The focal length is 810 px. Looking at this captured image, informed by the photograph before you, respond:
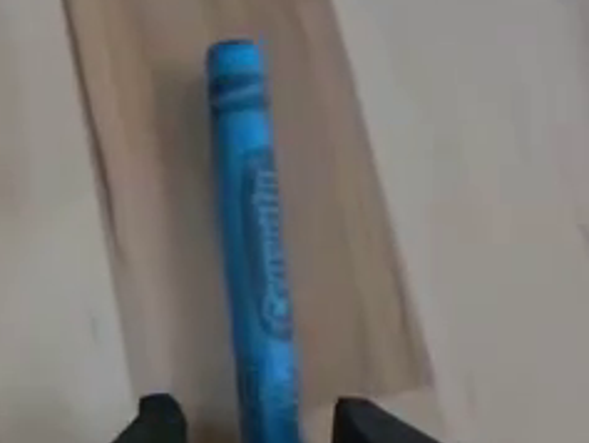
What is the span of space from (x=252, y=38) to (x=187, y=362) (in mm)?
54

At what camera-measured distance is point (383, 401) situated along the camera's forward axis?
11.8cm

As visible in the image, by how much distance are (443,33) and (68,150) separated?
63 millimetres

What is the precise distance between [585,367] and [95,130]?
83 millimetres

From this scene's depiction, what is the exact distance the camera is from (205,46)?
0.13 m

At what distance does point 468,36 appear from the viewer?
0.13 metres

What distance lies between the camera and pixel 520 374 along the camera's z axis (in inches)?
4.70

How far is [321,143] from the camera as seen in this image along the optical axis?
129 millimetres

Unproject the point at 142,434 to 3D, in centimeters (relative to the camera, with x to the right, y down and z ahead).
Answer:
(-1.7, 2.4, 8.7)

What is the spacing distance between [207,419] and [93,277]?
2.8 cm

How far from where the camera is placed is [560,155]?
12.9cm

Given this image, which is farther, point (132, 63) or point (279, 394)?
point (132, 63)

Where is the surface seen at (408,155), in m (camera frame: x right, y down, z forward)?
(0.017, -0.010, 0.129)

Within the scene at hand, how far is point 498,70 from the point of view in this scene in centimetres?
13.3

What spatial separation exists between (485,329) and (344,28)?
2.08 inches

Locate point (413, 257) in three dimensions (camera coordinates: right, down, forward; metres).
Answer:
(0.017, 0.006, 0.124)

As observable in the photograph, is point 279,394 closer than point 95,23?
Yes

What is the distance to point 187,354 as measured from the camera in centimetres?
11.9

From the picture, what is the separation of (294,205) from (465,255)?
0.088 ft

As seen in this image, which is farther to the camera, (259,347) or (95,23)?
(95,23)

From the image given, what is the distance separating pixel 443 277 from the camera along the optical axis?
12.3 cm
